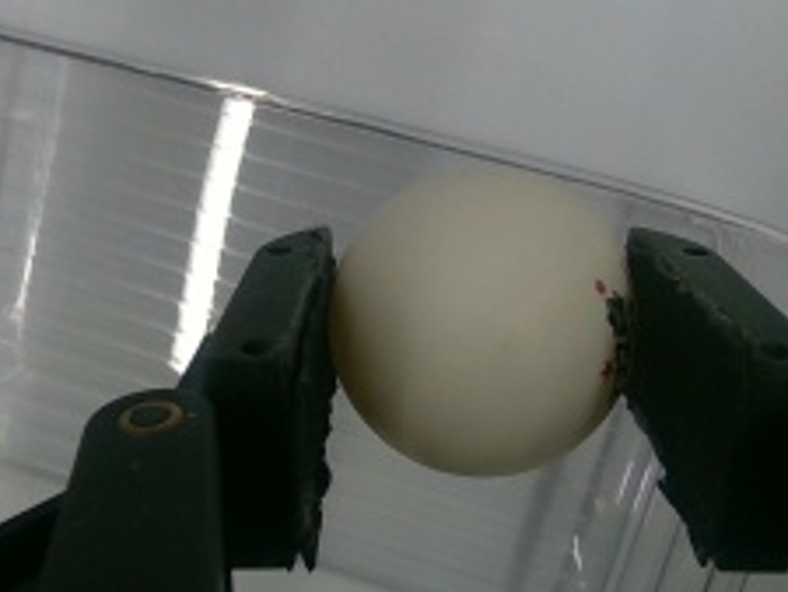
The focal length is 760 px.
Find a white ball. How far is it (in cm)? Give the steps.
Position in the image: (481, 264)
Edge pixels: (461, 470), (491, 174)
Apparent size = √((491 − 461)² + (470 − 174)²) = 298 px
Physical size ≈ 3.3 cm
Depth = focal length × physical size / apparent size = 760 × 3.3 / 298 = 8.4 cm
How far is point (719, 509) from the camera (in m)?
0.066
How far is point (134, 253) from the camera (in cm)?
25.2
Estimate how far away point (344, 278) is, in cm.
8.7
